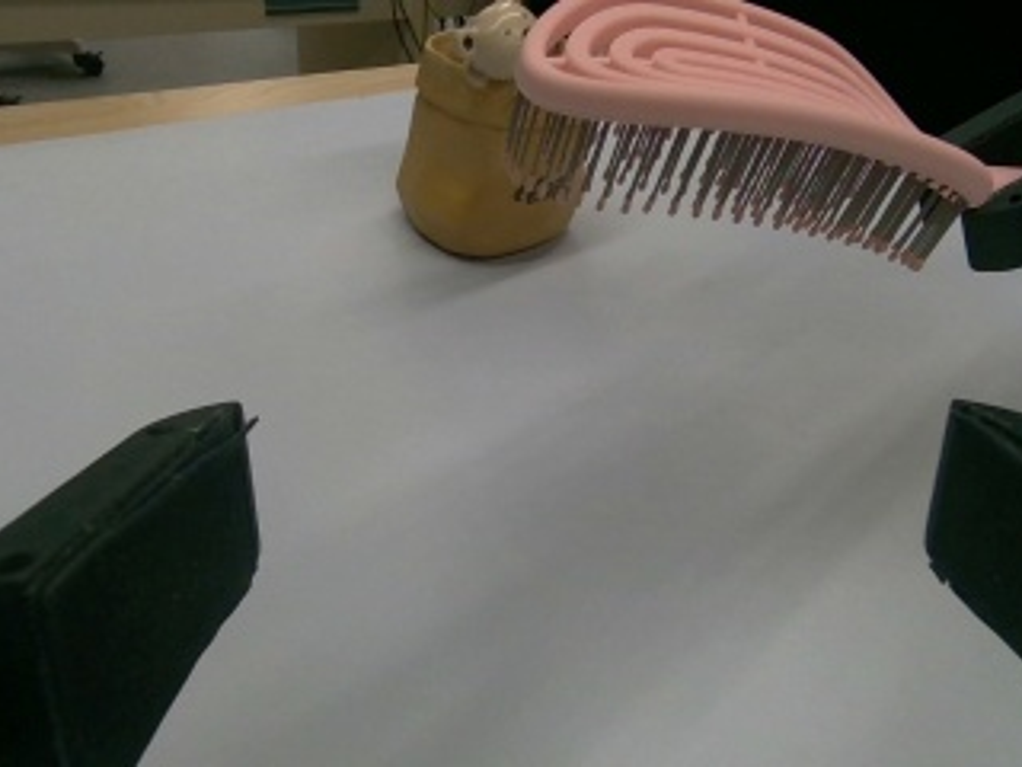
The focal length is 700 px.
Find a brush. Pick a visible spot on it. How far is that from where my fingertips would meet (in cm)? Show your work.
Where the fingertips would meet: at (577, 430), depth ≈ 11.4 cm
Brush: at (697, 107), depth ≈ 14.1 cm
Ahead = object depth − fingertip depth = 14.1 − 11.4 = 2.7 cm
Right of the fingertips ≈ 2.7 cm
Down from the fingertips ≈ -6.4 cm
Straight-line distance = √(ahead² + right² + down²) = √(2.7² + 2.7² + (-6.4)²) = 7.5 cm
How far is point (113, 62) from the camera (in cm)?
188.3
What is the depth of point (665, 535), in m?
0.210
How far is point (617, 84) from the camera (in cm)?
14.2
